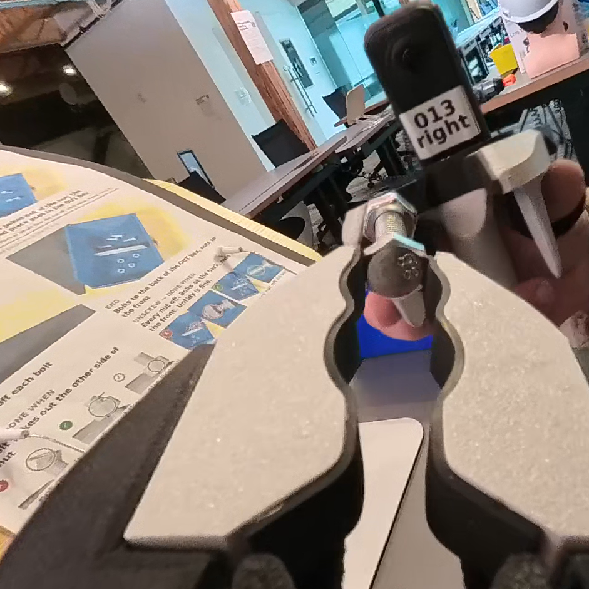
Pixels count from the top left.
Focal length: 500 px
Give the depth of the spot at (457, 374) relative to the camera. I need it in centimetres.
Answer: 8.3 centimetres
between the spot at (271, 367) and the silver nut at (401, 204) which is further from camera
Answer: the silver nut at (401, 204)
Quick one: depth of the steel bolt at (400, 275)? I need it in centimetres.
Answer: 13.3 centimetres
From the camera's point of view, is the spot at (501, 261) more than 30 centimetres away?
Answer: nope
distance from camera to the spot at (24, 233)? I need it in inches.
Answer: 17.8 inches
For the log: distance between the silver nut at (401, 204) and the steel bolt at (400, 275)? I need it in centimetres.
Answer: 3.1 centimetres
